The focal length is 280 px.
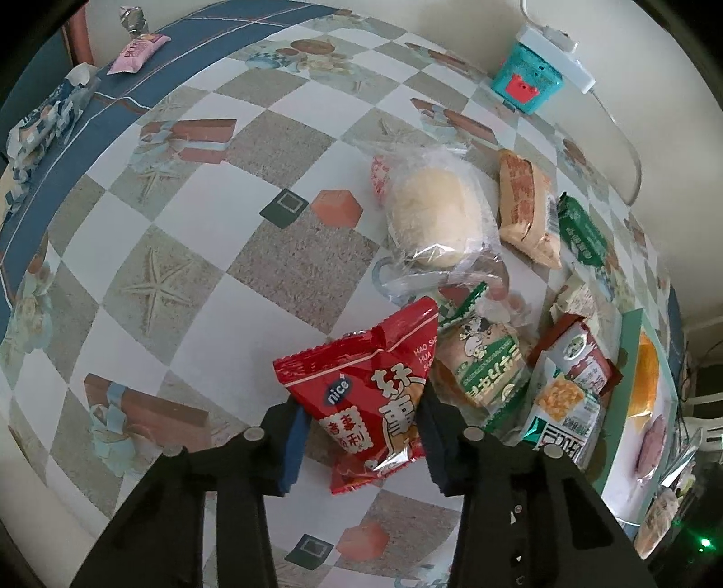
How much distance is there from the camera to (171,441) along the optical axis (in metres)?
0.11

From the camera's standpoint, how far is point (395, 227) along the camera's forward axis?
14.3cm

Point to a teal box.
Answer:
(529, 77)

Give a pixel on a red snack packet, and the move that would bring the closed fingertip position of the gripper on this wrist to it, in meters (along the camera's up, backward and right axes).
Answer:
[357, 394], offset (0.004, 0.030, -0.001)

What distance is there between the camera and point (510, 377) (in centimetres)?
14.1

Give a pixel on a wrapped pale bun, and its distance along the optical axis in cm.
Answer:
(429, 217), 13.2 cm

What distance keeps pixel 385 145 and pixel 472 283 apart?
12.0cm

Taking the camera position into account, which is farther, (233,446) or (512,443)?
(512,443)

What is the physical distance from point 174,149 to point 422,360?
21.6 centimetres

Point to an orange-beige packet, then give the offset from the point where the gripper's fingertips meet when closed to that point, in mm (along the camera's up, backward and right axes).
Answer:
(527, 204), offset (113, -35, 122)

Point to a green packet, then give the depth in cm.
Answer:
[583,235], 19.0 cm

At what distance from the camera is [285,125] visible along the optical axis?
0.550 ft

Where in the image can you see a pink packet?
(136,54)

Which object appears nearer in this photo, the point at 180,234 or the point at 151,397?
the point at 151,397

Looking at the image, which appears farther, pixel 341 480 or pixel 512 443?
pixel 512 443

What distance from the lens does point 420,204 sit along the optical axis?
0.13 meters

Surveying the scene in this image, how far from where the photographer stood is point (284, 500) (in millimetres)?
119

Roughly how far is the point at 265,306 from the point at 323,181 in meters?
0.09

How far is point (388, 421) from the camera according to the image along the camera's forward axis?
0.333 feet

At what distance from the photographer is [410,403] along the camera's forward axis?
0.10 metres

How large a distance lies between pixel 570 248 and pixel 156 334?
1.115 feet

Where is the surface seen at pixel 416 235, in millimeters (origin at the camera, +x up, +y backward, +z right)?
(38, -135, 28)

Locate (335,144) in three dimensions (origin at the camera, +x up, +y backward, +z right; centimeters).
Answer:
(11.9, -17.2, -1.8)
